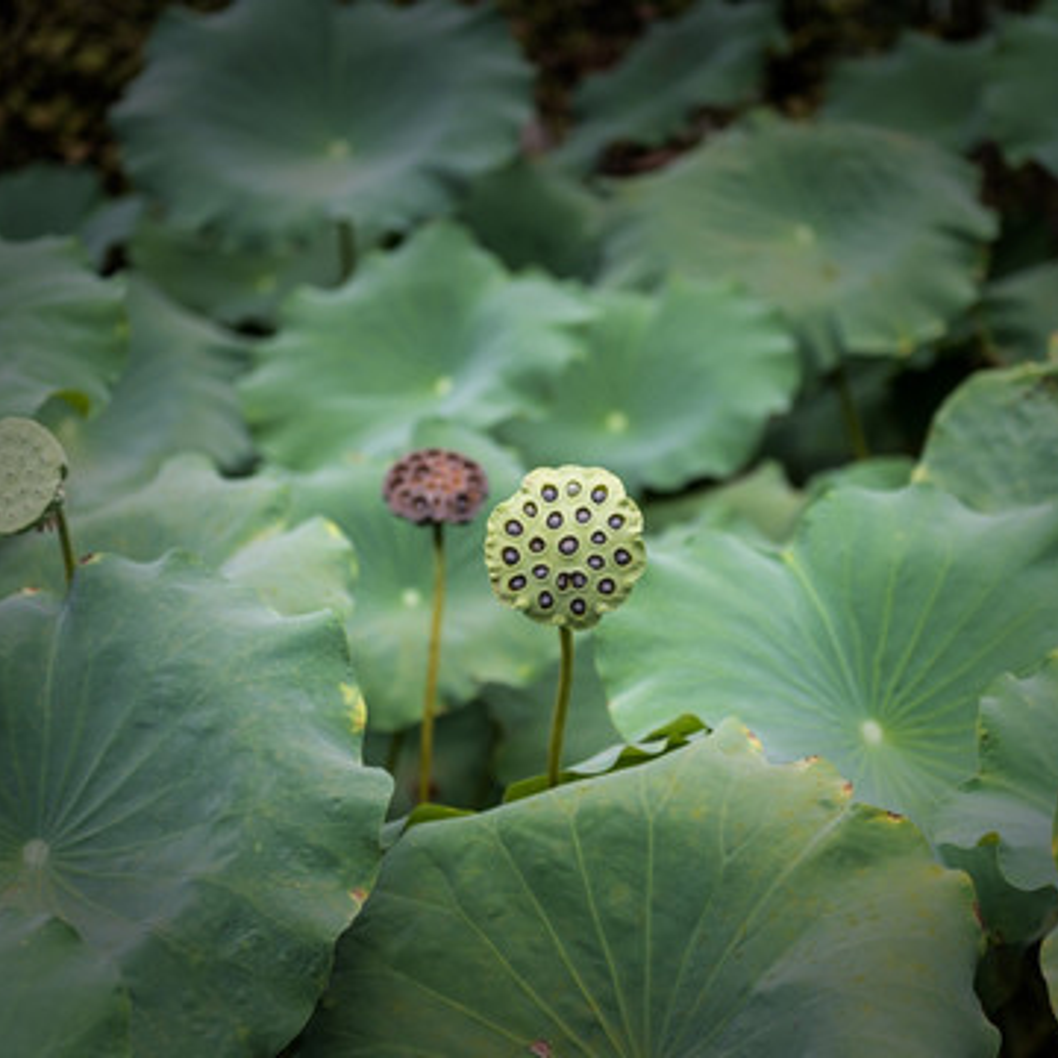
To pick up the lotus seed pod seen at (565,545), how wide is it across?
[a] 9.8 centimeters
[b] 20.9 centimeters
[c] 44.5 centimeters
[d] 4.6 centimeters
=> a
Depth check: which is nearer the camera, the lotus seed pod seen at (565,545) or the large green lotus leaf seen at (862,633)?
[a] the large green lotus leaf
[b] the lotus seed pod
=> b
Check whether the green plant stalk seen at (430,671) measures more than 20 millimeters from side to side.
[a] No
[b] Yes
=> a
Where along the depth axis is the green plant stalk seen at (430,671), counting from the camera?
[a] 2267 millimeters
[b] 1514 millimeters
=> b
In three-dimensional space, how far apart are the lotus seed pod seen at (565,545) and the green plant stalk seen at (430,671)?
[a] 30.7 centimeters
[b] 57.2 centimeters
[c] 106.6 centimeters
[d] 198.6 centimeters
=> a
